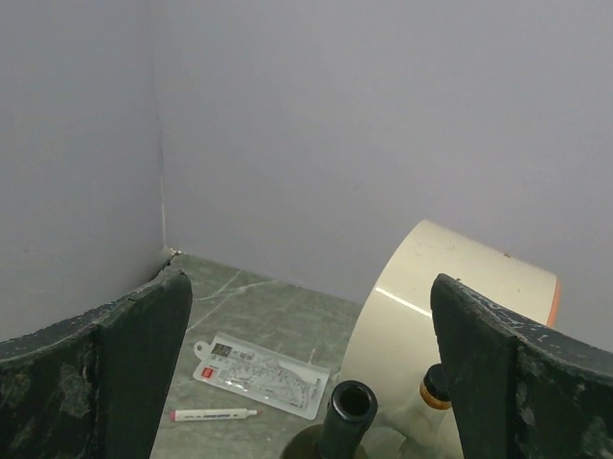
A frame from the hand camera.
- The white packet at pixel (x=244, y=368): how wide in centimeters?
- 7.5 centimeters
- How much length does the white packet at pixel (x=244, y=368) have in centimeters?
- 19.1 centimeters
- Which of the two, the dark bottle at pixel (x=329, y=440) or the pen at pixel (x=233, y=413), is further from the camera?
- the pen
